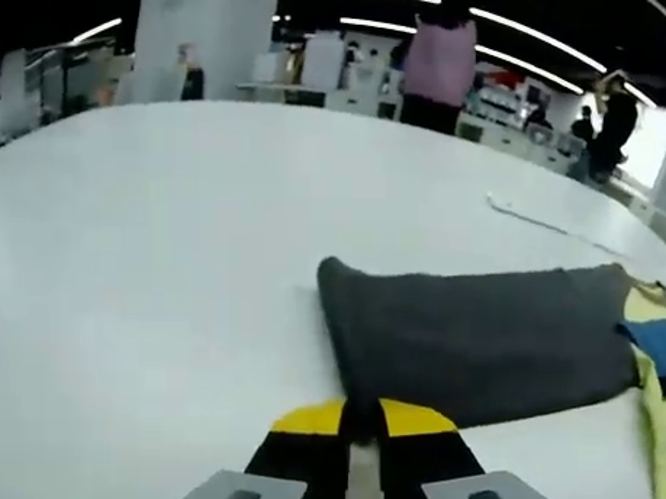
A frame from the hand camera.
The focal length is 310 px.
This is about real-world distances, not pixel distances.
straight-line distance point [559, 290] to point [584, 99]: 6.278 m
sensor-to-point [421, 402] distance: 0.121 m
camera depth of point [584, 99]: 3.738 m
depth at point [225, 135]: 0.514 m
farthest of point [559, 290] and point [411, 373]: point [559, 290]
